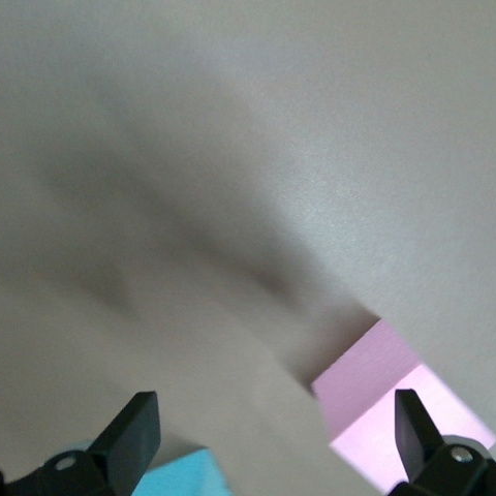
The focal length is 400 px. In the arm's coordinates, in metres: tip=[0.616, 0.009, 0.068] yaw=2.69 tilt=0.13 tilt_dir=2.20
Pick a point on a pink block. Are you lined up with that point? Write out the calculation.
Pink block: pixel (355, 390)
Going straight down, the gripper lands at: (270, 330)
Gap right in the picture ≈ 0.041 m
Gap up in the picture ≈ -0.021 m
Picture right, in the arm's axes = (cos(yaw), sin(yaw)) = (cos(2.69), sin(2.69)) = (-0.900, 0.436)
Picture up, in the arm's axes = (-sin(yaw), cos(yaw)) = (-0.436, -0.900)
Move = gap right · picture right + gap up · picture up = 0.041 · (-0.900, 0.436) + (-0.021) · (-0.436, -0.900) = (-0.028, 0.037) m
Target = tip + move = (0.616, 0.009) + (-0.028, 0.037) = (0.588, 0.046) m
Length of the move = √((-0.028)² + 0.037²) = 0.046 m
Lined up (within 0.02 m)? 0.046 ≥ 0.02, so no
